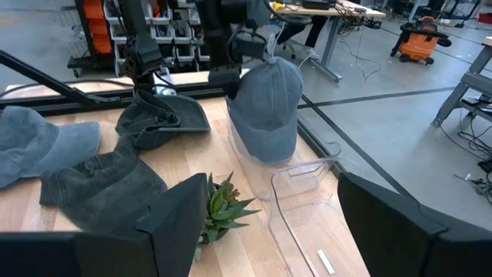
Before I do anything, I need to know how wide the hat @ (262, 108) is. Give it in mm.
134mm.

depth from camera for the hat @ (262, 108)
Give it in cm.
43.6cm.

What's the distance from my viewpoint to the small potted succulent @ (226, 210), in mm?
360mm.

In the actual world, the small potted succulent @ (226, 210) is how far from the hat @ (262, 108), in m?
0.185m.

